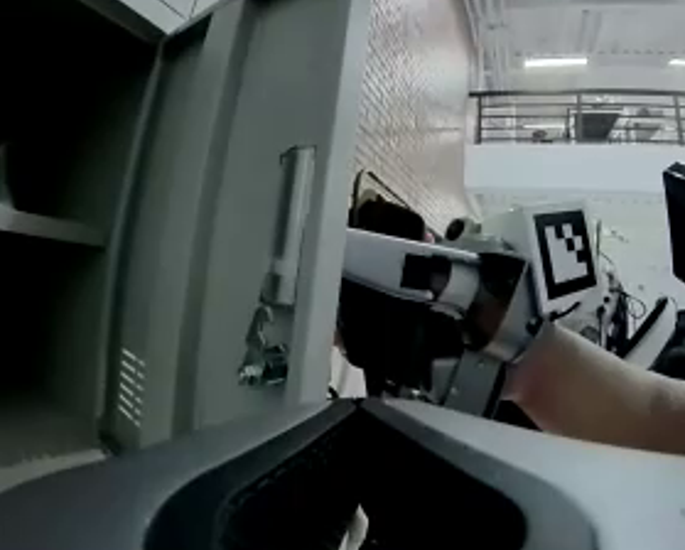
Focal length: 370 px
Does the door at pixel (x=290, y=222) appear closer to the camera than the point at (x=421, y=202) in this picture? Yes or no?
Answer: yes
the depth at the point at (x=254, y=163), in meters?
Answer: 0.231 meters
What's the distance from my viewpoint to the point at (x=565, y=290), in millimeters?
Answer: 195 millimeters
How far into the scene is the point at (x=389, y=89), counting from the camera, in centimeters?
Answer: 211.1 centimeters
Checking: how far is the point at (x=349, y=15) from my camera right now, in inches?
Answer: 7.1 inches
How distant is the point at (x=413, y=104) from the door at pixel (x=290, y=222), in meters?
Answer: 2.747 meters
